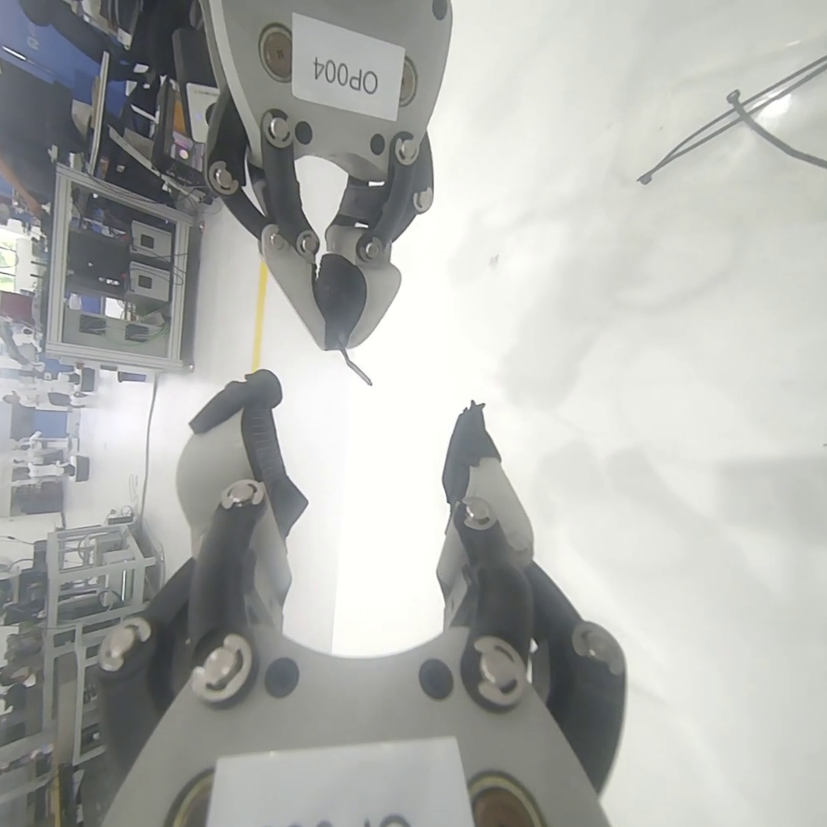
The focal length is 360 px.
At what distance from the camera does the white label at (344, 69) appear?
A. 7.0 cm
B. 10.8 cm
B. 10.8 cm

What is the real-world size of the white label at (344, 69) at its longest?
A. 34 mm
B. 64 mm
A. 34 mm

